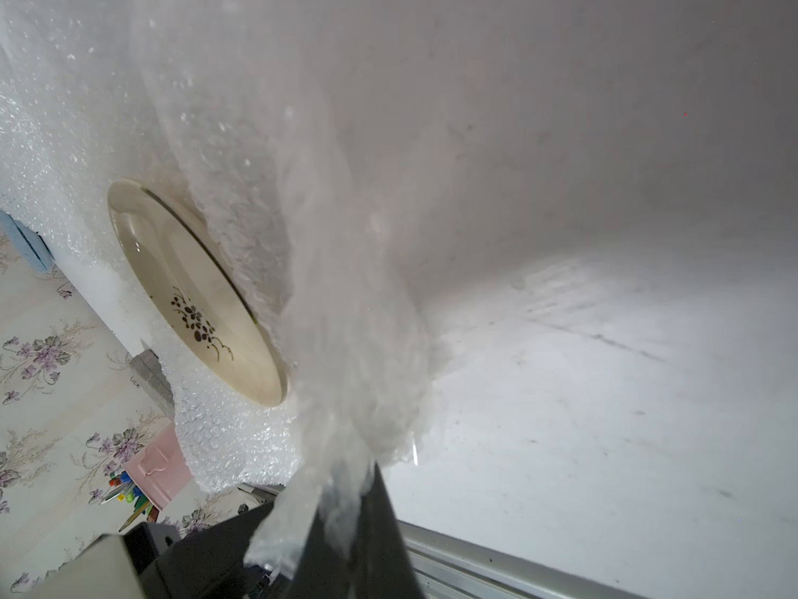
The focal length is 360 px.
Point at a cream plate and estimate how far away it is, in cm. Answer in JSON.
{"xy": [167, 268], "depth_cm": 24.9}
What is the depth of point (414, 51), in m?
0.08
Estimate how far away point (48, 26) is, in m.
0.17
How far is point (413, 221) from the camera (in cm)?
10.7
